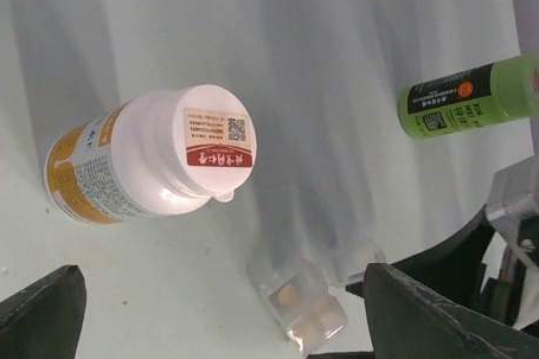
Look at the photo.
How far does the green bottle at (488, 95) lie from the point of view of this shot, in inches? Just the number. 16
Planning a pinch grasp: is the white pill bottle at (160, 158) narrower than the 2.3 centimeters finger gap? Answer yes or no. no
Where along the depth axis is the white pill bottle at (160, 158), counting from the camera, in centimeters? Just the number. 18
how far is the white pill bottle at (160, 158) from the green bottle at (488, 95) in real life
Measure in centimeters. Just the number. 33
